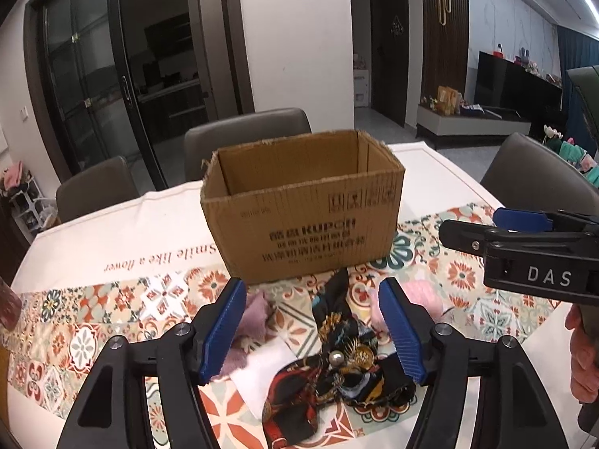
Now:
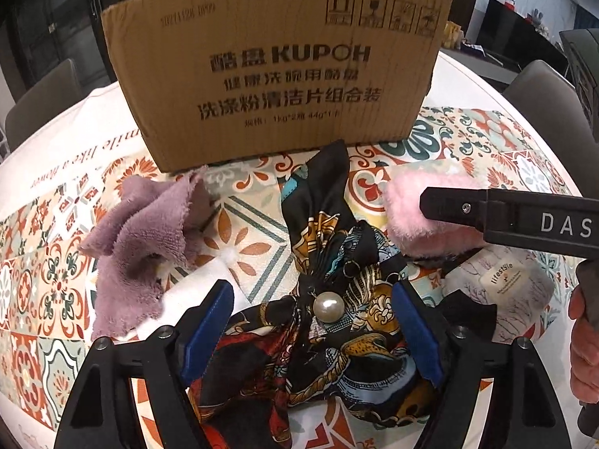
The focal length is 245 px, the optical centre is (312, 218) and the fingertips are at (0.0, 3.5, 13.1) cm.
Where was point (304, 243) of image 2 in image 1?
[323, 328]
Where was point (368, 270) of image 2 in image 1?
[354, 339]
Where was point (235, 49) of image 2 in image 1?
[282, 229]
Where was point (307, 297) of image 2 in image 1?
[325, 353]
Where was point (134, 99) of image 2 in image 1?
[224, 249]
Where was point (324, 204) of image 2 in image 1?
[334, 307]
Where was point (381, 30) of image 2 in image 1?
[361, 208]
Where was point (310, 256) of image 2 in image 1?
[327, 334]
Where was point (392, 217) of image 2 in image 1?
[371, 312]
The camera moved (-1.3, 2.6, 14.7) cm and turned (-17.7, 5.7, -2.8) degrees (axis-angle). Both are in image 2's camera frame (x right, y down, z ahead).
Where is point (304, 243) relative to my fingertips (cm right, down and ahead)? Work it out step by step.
Same point in image 1: (323, 328)
Lens distortion: small
Without the rotation = (323, 328) rotated by (17.7, -5.7, 2.8) degrees = (295, 246)
Disparity in x = 295 - 304 = -9 px, too small to triangulate
Depth ~ 13.7 cm
Right of the camera = (x - centre x) * depth / focal length = (304 - 312) * 13.7 / 245 = -0.4 cm
Down from the camera = (y - centre y) * depth / focal length = (243 - 218) * 13.7 / 245 = 1.4 cm
Offset = (right, down, depth) - fingertips = (-0.4, 1.4, 13.7) - (0.0, 3.5, 13.1) = (-0.4, -2.1, 0.6) cm
Between the fingers? no
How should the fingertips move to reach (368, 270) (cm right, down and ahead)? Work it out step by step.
Same point in image 1: (354, 339)
Lens distortion: too large to triangulate
Depth ~ 11.9 cm
Right of the camera = (x - centre x) * depth / focal length = (368 - 312) * 11.9 / 245 = 2.7 cm
Down from the camera = (y - centre y) * depth / focal length = (270 - 218) * 11.9 / 245 = 2.5 cm
Offset = (right, down, depth) - fingertips = (2.7, 2.5, 11.9) - (0.0, 3.5, 13.1) = (2.7, -1.0, -1.2) cm
Between the fingers? maybe
